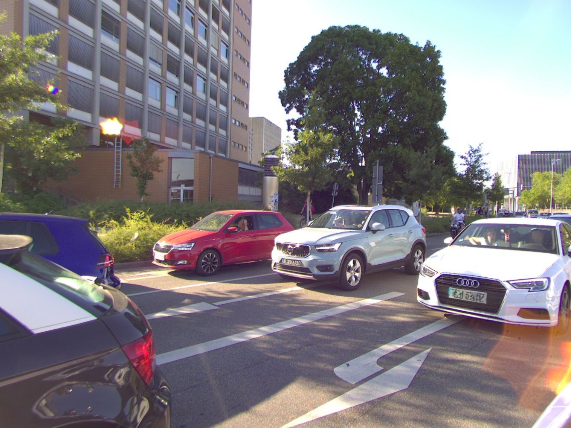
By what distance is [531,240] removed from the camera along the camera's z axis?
6314 millimetres

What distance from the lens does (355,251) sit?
283 inches

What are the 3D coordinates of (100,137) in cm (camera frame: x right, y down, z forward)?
(-1822, -728, 3609)

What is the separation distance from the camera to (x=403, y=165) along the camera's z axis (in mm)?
37230

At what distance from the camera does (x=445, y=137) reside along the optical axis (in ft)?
111

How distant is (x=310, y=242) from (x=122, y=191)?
982 inches

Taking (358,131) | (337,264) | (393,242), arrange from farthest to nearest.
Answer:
(358,131)
(393,242)
(337,264)

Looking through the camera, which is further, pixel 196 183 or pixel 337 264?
pixel 196 183

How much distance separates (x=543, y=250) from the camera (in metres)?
5.20

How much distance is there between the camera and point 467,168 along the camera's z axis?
32956 millimetres

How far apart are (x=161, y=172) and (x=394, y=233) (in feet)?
74.6

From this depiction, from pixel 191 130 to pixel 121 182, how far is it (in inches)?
858

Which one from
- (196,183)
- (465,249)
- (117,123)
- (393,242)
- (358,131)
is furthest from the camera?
(117,123)

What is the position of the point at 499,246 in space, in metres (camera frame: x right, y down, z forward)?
(3.12, 0.45, 5.60)

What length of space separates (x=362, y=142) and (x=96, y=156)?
22.2 m

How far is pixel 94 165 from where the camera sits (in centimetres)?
2852

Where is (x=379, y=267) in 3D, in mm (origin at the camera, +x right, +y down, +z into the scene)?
(1941, 1066, 7874)

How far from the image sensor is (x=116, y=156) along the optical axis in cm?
2811

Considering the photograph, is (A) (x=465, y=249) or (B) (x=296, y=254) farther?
(B) (x=296, y=254)

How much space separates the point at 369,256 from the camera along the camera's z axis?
24.7 ft

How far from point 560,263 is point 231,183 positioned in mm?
28240

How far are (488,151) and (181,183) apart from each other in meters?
25.6

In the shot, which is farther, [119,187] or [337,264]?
[119,187]
